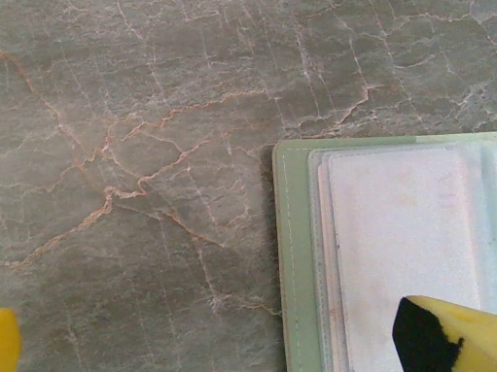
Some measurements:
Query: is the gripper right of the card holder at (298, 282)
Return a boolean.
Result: False
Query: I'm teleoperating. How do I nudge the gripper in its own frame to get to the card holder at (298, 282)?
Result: 1.3 inches right / 1.0 inches down / 1.6 inches forward
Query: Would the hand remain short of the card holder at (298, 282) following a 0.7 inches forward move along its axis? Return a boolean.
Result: True
